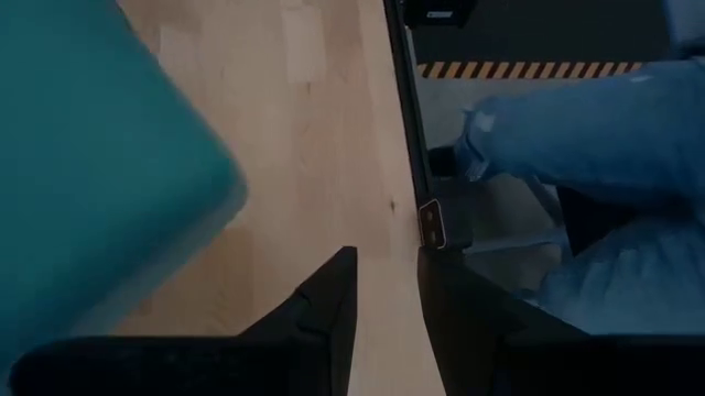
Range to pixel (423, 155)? Roughly 376 mm.
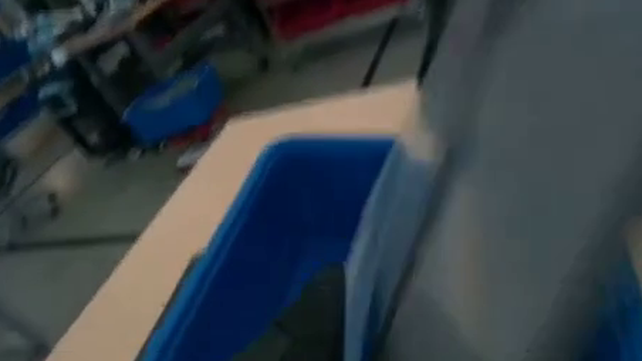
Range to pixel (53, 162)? Roughly 4434 mm.
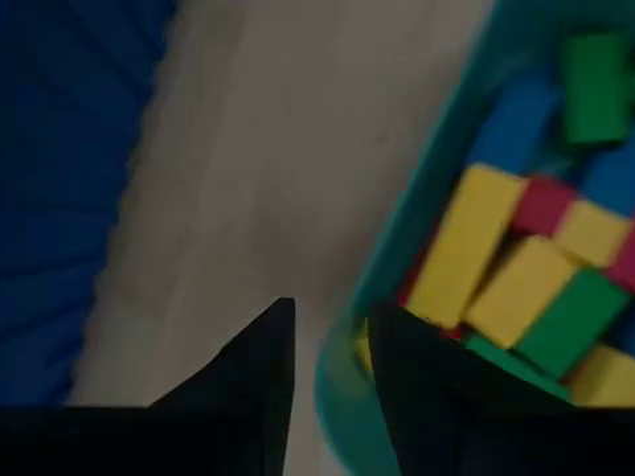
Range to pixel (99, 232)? Roughly 273 mm.
